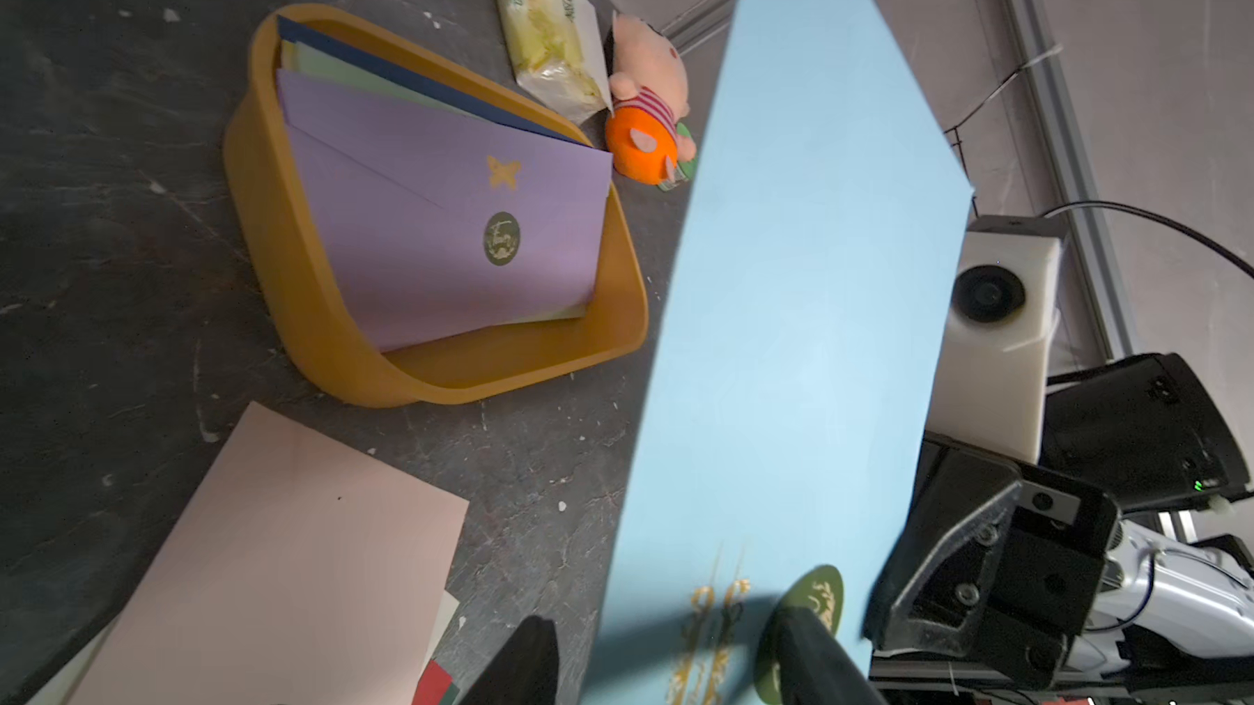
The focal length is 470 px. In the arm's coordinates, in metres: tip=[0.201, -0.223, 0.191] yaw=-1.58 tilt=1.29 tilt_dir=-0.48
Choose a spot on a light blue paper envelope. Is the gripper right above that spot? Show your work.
Light blue paper envelope: at (805, 311)
Spot straight below the gripper: (264, 668)
Gap right in the picture ≈ -0.023 m (measured in the arm's xy plane; from this camera angle, the point appears right of the landing spot)
Gap up in the picture ≈ 0.045 m
Picture right, in the arm's axes = (cos(yaw), sin(yaw)) = (cos(-1.58), sin(-1.58)) = (-0.009, -1.000)
Picture up, in the arm's axes = (-sin(yaw), cos(yaw)) = (1.000, -0.009)
Move = gap right * picture right + gap up * picture up = -0.023 * (-0.009, -1.000) + 0.045 * (1.000, -0.009) = (0.045, 0.023) m
Target = tip + move = (0.201, -0.223) + (0.045, 0.023) = (0.246, -0.200) m
Distance to move = sqrt(0.045^2 + 0.023^2) = 0.051 m
Lined up (within 0.02 m)? 0.051 >= 0.02, so no
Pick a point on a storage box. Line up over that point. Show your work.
Storage box: at (364, 372)
Spot straight below the gripper: (264, 668)
Gap right in the picture ≈ -0.022 m (measured in the arm's xy plane; from this camera angle, the point appears right of the landing spot)
Gap up in the picture ≈ 0.095 m
Picture right, in the arm's axes = (cos(yaw), sin(yaw)) = (cos(-1.58), sin(-1.58)) = (-0.009, -1.000)
Picture up, in the arm's axes = (-sin(yaw), cos(yaw)) = (1.000, -0.009)
Move = gap right * picture right + gap up * picture up = -0.022 * (-0.009, -1.000) + 0.095 * (1.000, -0.009) = (0.095, 0.021) m
Target = tip + move = (0.201, -0.223) + (0.095, 0.021) = (0.296, -0.202) m
Distance to move = sqrt(0.095^2 + 0.021^2) = 0.097 m
Lined up already (within 0.02 m)? 0.097 >= 0.02, so no
